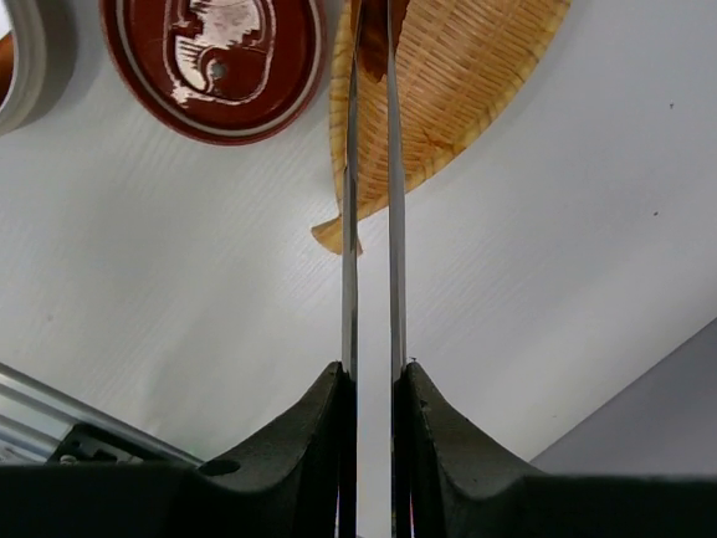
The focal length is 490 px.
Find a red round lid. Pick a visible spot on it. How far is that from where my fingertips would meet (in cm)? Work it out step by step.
Where the fingertips would meet: at (374, 368), depth ≈ 14.9 cm
Red round lid: at (228, 71), depth ≈ 27.5 cm
Ahead = object depth - fingertip depth = 27.5 - 14.9 = 12.6 cm
Right of the fingertips ≈ -8.6 cm
Down from the fingertips ≈ -15.1 cm
Straight-line distance = sqrt(ahead^2 + right^2 + down^2) = sqrt(12.6^2 + (-8.6)^2 + (-15.1)^2) = 21.5 cm
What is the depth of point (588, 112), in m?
0.311
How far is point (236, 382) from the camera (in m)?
0.391
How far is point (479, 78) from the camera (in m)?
0.281
